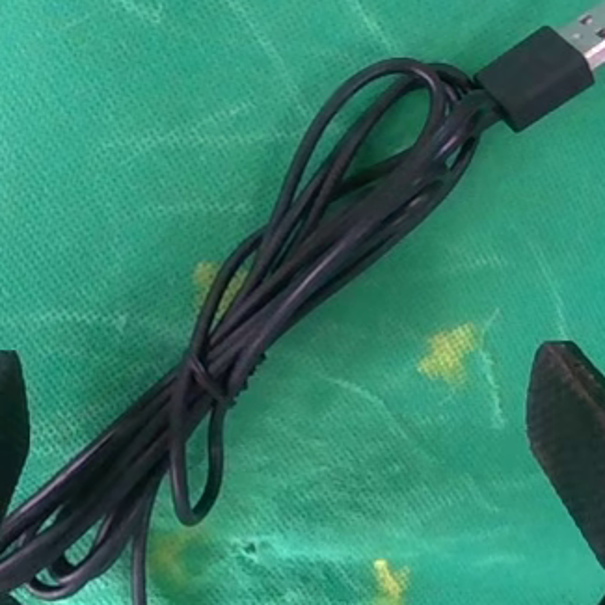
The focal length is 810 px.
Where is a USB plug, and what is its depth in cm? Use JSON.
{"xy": [568, 54], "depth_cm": 16.3}
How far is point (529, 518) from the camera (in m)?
0.202
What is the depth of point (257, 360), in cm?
17.1
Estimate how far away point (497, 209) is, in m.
0.186
